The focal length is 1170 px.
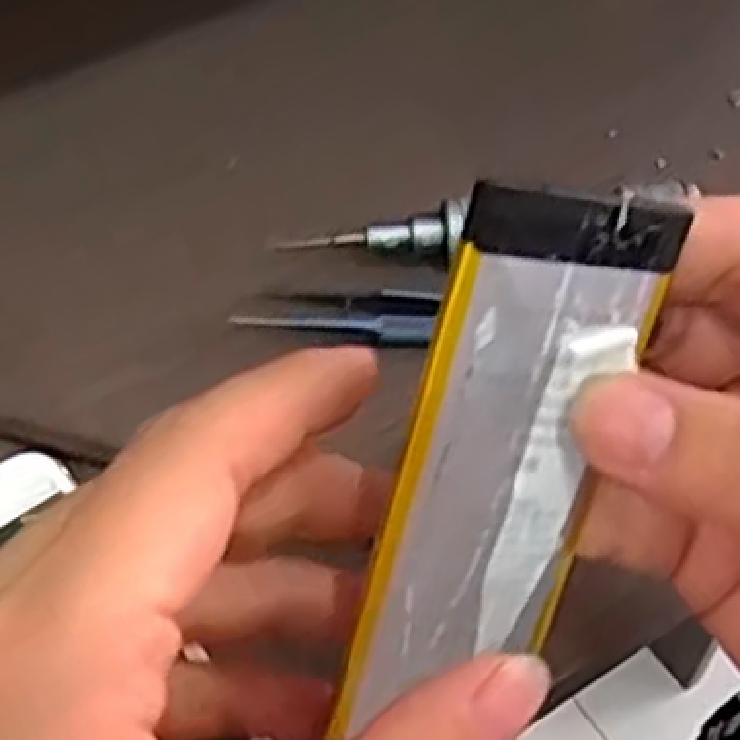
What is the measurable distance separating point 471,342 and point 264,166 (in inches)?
7.28

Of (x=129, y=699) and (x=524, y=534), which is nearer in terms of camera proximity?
(x=129, y=699)

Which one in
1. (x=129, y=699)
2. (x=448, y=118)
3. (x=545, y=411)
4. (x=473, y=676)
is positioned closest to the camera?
(x=129, y=699)

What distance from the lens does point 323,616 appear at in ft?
0.65

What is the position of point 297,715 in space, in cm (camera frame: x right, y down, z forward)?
(-1.2, 5.8, 19.8)

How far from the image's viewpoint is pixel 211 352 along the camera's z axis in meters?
0.29

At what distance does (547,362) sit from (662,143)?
7.38 inches

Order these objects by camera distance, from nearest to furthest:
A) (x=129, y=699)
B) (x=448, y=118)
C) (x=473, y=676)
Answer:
(x=129, y=699), (x=473, y=676), (x=448, y=118)

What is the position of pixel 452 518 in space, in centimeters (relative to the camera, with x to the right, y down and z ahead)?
(1.3, 2.3, 18.1)

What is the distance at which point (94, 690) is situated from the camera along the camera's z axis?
129 mm

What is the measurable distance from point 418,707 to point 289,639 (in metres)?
0.05

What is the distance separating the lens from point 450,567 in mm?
186

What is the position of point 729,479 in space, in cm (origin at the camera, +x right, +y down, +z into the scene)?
(5.2, 1.6, 16.9)

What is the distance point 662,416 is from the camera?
0.576ft

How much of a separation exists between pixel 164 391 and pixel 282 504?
0.351 ft

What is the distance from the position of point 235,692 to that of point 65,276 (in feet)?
0.51

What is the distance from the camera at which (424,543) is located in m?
0.18

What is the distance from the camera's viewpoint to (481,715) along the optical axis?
0.516 feet

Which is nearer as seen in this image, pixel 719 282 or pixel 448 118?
pixel 719 282

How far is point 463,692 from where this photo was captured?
0.16 meters

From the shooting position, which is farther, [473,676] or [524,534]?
[524,534]

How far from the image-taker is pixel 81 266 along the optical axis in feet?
1.03
